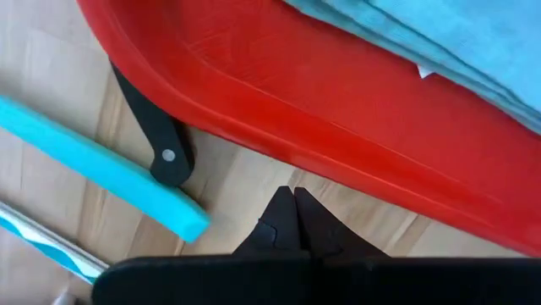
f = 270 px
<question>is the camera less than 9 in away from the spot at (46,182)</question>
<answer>yes</answer>
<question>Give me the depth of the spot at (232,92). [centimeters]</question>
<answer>about 12.3 cm</answer>
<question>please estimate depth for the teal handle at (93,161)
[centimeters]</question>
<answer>about 12.6 cm</answer>
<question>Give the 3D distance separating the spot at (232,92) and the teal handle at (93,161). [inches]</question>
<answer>about 2.8 in</answer>
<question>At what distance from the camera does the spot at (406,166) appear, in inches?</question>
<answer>about 6.1 in</answer>
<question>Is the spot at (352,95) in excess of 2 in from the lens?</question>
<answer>yes</answer>
